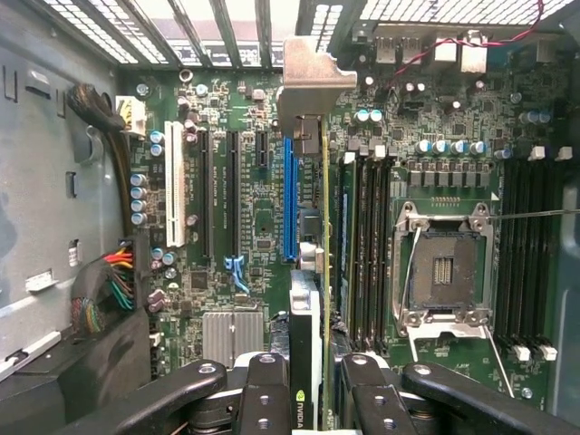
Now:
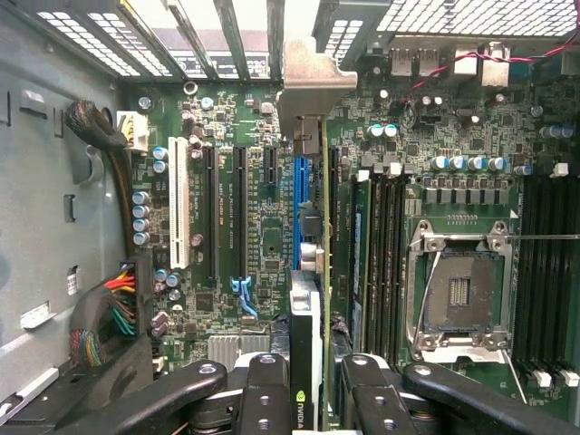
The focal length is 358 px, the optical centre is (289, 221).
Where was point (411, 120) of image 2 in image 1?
[396, 107]
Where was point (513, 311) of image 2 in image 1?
[494, 289]
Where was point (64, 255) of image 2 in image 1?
[66, 227]
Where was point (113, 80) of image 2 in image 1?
[113, 67]
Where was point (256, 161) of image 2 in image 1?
[248, 145]
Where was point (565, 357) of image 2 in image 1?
[543, 333]
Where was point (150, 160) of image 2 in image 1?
[148, 144]
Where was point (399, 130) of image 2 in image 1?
[384, 116]
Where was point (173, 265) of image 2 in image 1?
[169, 244]
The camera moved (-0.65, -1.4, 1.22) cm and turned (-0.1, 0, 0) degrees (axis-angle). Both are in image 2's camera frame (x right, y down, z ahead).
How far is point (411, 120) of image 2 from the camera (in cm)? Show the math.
Same point in image 1: (396, 107)
Lens distortion: small
With the camera's turn undone = (396, 107) rotated by (0.1, 0, 0) degrees = (396, 106)
Disparity in x = 396 - 411 = -15 px
Pixels from centre = 396 - 289 = 107 px
Depth = (focal length × move right - pixels from centre × move ahead) / disparity = (358 × (-0.65) - 107 × 1.22) / (-15) = (-232.7 - 130.54) / (-15) = -363.24 / (-15) = 24.2 cm
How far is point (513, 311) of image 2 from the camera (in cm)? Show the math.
Same point in image 1: (494, 289)
Lens distortion: small
With the camera's turn undone = (494, 289) rotated by (0.1, 0, 0) degrees = (494, 288)
Disparity in y = 288 - 311 = -23 px
Pixels from centre = 288 - 221 = 67 px
Depth = (focal length × move down - pixels from centre × move ahead) / disparity = (358 × (-1.4) - 67 × 1.22) / (-23) = (-501.2 - 81.74) / (-23) = -582.94 / (-23) = 25.3 cm
